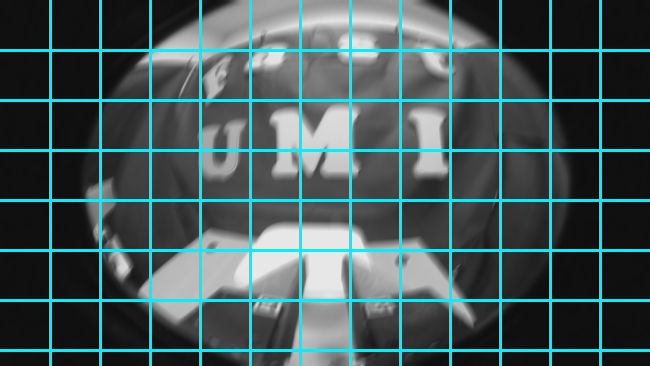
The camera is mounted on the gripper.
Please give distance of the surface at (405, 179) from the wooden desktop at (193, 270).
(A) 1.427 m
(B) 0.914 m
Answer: (B)
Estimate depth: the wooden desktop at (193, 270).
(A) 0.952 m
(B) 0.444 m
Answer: (B)
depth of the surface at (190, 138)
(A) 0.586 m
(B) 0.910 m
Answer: (A)
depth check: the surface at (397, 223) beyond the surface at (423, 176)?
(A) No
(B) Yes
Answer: (B)
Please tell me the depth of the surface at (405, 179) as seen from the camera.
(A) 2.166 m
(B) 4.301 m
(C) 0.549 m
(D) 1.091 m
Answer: (C)
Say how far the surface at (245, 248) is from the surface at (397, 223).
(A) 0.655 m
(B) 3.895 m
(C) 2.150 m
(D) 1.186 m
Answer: (A)
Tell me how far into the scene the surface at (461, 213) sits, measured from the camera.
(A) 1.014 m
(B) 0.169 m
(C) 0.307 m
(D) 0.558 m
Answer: (D)
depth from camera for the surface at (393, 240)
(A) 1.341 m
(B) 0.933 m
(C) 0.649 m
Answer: (C)
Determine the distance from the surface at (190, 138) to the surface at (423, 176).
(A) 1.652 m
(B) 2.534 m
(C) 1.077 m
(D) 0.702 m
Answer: (C)
